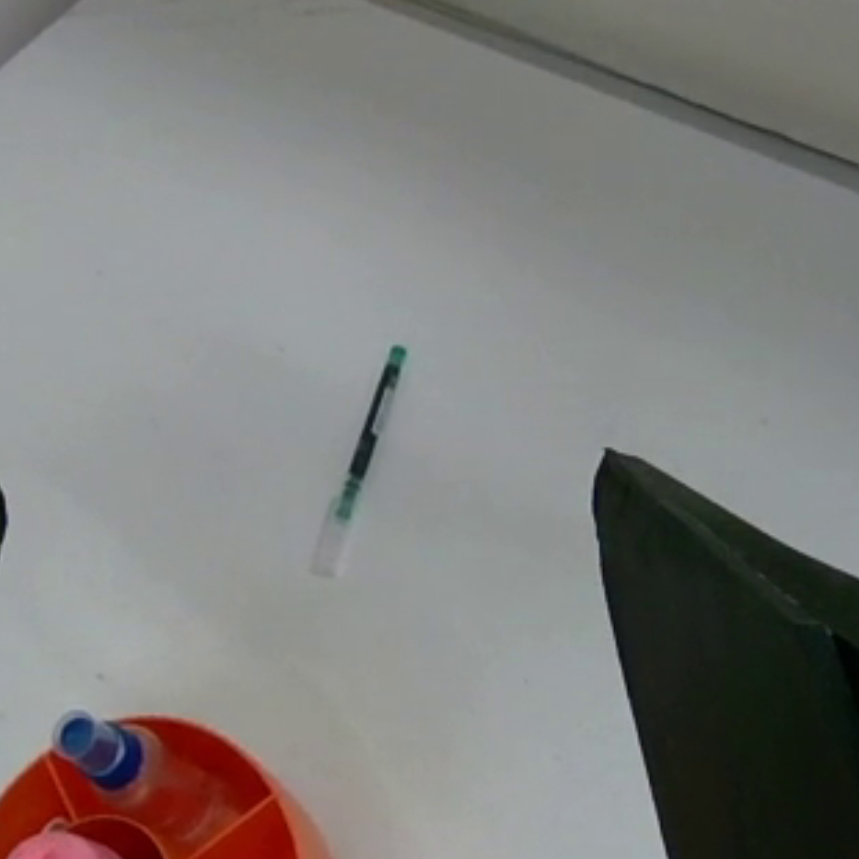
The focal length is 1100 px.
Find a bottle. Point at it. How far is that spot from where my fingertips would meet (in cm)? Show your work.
Where the fingertips would meet: at (296, 485), depth ≈ 14.9 cm
Bottle: at (158, 791), depth ≈ 42.6 cm
Ahead = object depth - fingertip depth = 42.6 - 14.9 = 27.7 cm
Right of the fingertips ≈ -6.4 cm
Down from the fingertips ≈ 15.6 cm
Total distance = sqrt(ahead^2 + right^2 + down^2) = sqrt(27.7^2 + (-6.4)^2 + 15.6^2) = 32.4 cm
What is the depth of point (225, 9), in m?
0.867
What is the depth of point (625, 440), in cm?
57.8
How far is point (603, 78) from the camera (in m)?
0.735
